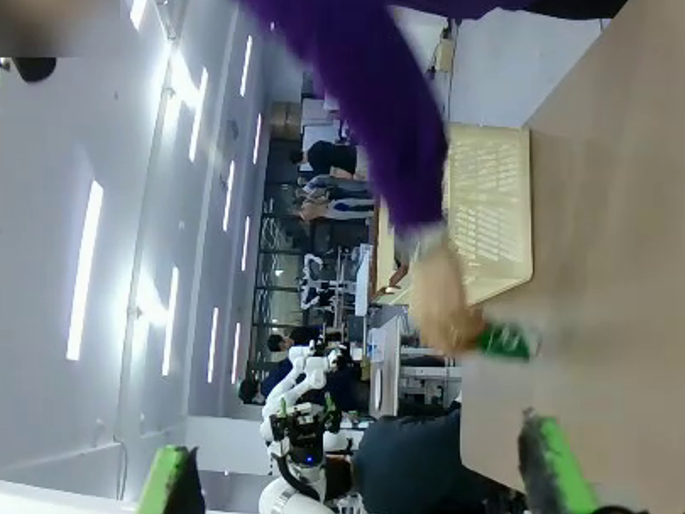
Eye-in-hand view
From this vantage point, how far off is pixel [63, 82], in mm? 2678
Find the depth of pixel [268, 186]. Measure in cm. 553.7
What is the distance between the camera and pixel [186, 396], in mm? 4993
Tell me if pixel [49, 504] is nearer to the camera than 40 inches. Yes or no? No
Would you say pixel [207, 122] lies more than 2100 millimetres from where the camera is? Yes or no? Yes
